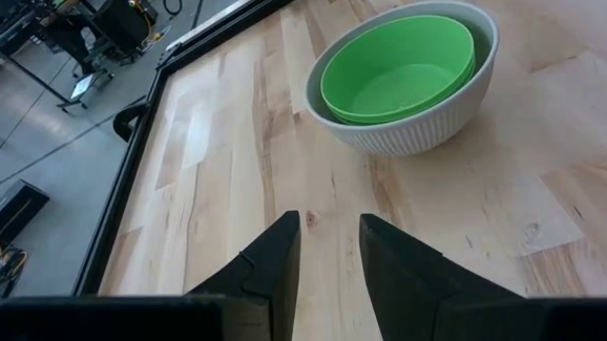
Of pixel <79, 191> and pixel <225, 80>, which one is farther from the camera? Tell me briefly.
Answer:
From the camera's viewpoint, the farther of pixel <225, 80> and pixel <79, 191> is pixel <79, 191>.
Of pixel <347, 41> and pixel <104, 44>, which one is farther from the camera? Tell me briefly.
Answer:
From the camera's viewpoint, the farther of pixel <104, 44> and pixel <347, 41> is pixel <104, 44>.
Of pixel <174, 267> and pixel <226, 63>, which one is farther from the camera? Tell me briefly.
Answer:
From the camera's viewpoint, the farther of pixel <226, 63> and pixel <174, 267> is pixel <226, 63>.
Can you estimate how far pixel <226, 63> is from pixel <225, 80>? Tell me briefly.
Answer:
Measured in 3D, the distance from pixel <225, 80> to pixel <226, 63> is 0.067 m.
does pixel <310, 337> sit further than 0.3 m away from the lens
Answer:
No
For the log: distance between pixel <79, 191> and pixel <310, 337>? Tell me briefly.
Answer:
A straight line from pixel <79, 191> to pixel <310, 337> would be 2.522 m long.
